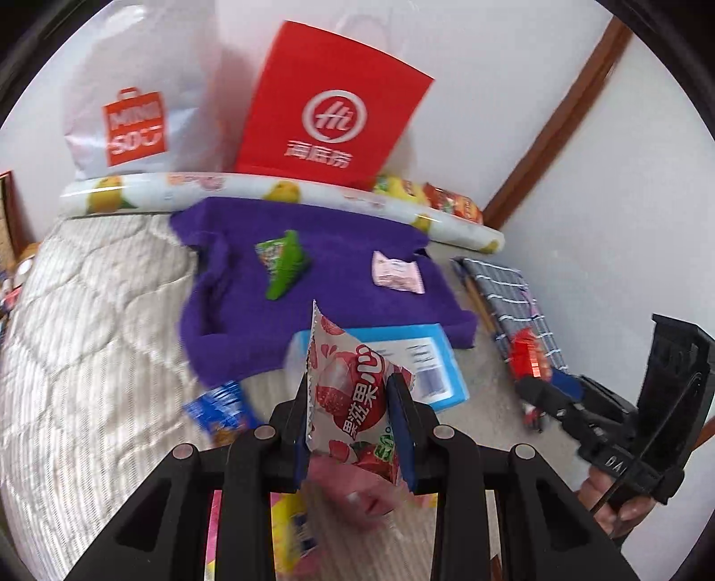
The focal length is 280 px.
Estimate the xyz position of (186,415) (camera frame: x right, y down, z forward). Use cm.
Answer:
(-13.6, 8.6, 18.3)

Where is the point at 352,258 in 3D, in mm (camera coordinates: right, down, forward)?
(0, -71, 376)

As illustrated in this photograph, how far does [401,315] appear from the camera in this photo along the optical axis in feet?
1.146

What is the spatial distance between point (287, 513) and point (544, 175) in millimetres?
881

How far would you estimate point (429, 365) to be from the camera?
0.797 ft

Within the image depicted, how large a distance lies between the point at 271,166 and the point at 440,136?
0.387 meters

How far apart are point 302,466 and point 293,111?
1.240 ft

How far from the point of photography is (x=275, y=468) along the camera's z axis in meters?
0.068

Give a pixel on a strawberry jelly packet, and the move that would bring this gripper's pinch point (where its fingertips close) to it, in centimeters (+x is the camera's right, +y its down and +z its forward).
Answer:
(353, 402), offset (0.1, 0.2, -2.4)

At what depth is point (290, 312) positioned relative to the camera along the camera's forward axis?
0.282m

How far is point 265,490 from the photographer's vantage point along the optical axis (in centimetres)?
6.0

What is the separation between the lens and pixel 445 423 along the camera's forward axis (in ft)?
0.932

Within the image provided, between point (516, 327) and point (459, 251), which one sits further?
point (459, 251)

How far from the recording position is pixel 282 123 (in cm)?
29.5

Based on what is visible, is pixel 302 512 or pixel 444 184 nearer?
pixel 302 512

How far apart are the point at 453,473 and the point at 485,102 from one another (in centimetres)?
68.2

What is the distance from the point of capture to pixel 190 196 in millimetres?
274

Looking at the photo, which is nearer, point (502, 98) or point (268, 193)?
point (268, 193)
